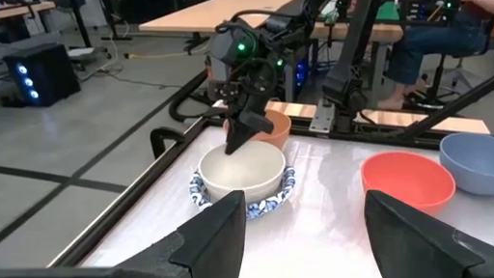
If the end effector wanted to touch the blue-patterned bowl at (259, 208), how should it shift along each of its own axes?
4.2cm left, 22.4cm down, 38.6cm forward
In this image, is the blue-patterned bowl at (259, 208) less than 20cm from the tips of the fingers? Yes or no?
No
